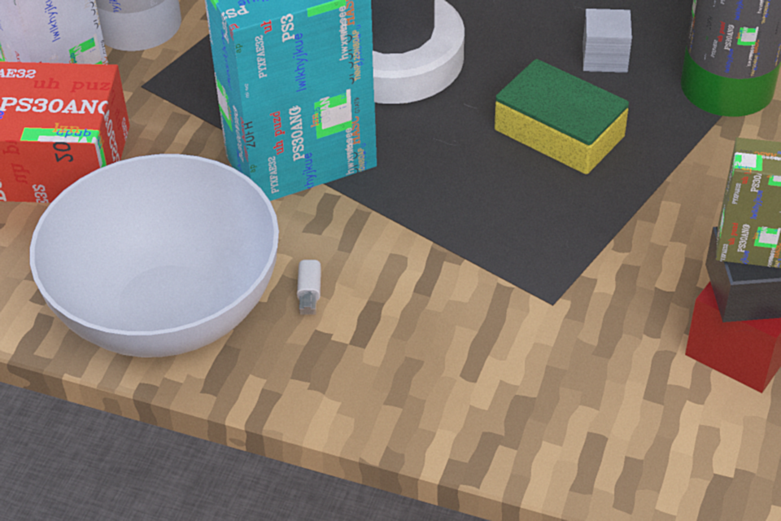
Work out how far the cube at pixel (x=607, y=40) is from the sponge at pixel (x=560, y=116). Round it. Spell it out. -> ten centimetres
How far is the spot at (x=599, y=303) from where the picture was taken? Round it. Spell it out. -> one hundred nine centimetres
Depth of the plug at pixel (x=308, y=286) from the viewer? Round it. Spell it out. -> one hundred eight centimetres
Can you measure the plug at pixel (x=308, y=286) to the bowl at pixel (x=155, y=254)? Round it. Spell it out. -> twelve centimetres
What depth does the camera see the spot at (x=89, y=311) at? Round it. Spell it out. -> one hundred seven centimetres
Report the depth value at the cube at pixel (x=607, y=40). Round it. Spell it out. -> one hundred twenty-three centimetres
